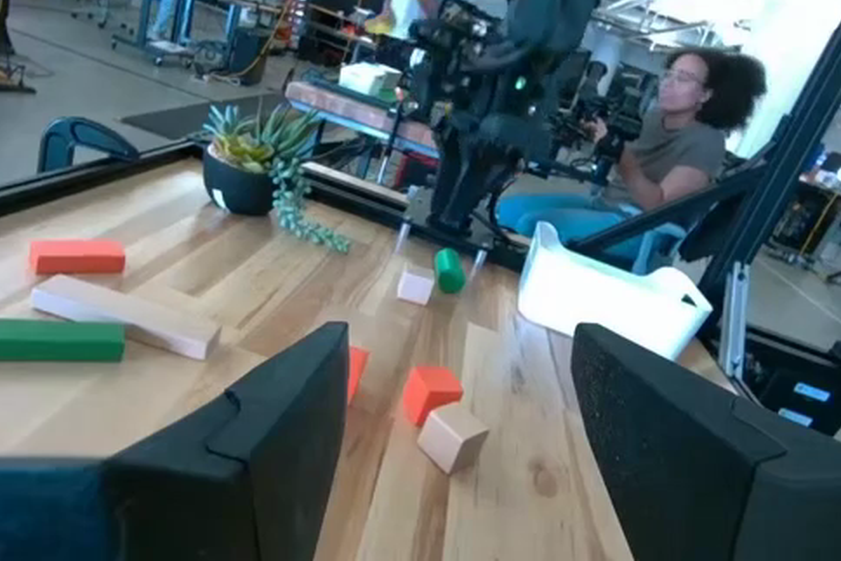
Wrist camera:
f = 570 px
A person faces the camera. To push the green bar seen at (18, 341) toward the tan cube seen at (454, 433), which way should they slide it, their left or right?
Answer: left
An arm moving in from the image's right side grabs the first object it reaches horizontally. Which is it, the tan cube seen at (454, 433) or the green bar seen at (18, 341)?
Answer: the tan cube
